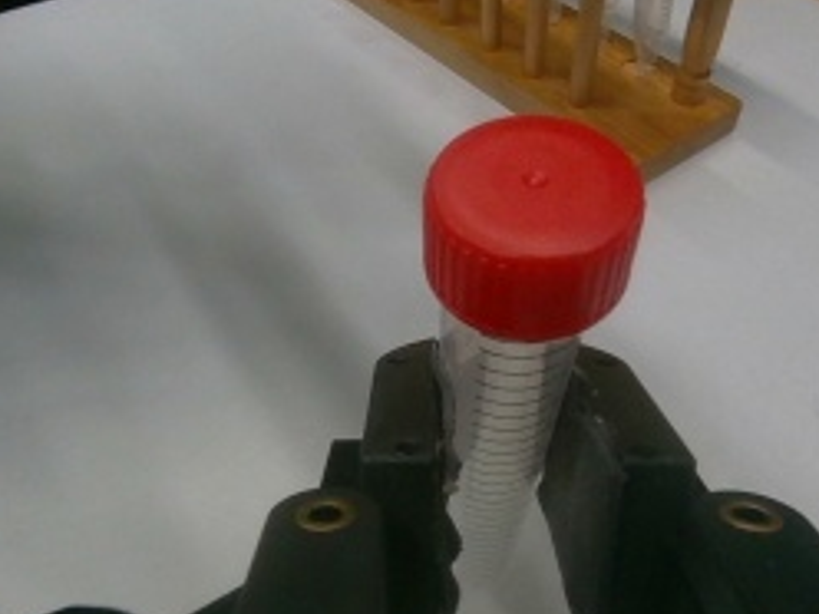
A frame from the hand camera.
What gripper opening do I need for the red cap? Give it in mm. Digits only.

18

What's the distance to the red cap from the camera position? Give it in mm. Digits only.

62

